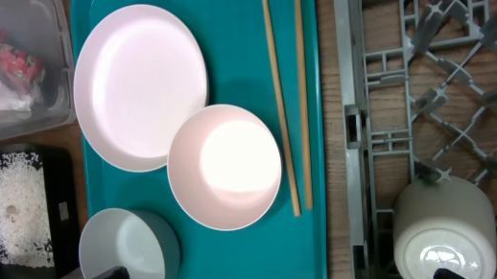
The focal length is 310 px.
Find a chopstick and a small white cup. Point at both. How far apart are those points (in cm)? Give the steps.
Chopstick: at (295, 206), depth ≈ 31.7 cm
Small white cup: at (445, 220), depth ≈ 18.3 cm
Gap across the image ≈ 8.2 cm
Depth gap = 31.7 − 18.3 = 13.4 cm
Total distance = √(gap across the image² + depth gap²) = √(8.2² + 13.4²) = 15.7 cm
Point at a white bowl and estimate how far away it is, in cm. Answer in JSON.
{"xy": [140, 84], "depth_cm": 36.5}
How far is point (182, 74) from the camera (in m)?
0.35
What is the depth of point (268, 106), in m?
0.32
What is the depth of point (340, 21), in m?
0.20
